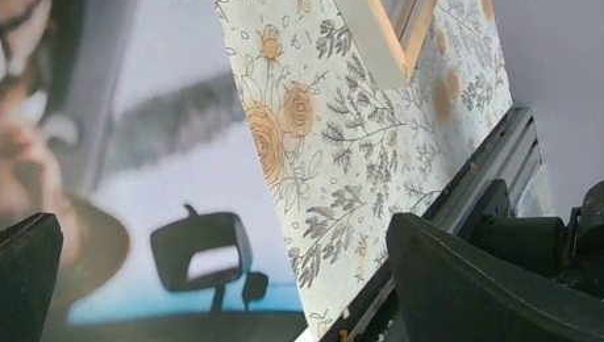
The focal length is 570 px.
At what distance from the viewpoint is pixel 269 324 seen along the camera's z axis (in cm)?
25.6

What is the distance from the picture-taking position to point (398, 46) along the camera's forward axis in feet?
1.217

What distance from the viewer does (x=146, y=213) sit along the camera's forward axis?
0.204 metres

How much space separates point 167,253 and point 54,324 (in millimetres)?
52

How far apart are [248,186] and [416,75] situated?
24.1cm

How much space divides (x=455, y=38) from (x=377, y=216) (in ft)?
0.827

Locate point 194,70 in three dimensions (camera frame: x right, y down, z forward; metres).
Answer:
(-0.046, -0.042, 0.232)

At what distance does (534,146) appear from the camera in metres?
0.756

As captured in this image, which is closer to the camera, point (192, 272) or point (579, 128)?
point (192, 272)

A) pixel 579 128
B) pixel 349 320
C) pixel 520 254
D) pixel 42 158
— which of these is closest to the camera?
pixel 42 158

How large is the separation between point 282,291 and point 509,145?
0.457 m

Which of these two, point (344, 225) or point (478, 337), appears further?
point (344, 225)

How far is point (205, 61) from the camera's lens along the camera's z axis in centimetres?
23.7

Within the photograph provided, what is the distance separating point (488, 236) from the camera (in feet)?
1.601

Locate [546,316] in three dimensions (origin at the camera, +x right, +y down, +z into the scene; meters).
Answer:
(0.034, 0.020, 0.085)

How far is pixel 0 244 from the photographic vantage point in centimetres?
10.9

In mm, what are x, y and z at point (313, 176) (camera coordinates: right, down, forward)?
(5, 3, 310)

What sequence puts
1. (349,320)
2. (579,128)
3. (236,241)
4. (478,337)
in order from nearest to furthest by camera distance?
(478,337), (236,241), (349,320), (579,128)

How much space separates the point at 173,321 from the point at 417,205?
0.254m

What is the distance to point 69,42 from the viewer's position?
18.3cm

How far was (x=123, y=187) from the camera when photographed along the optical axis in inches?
7.71

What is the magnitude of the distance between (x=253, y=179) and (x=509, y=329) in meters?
0.175

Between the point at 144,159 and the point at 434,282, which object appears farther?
the point at 144,159
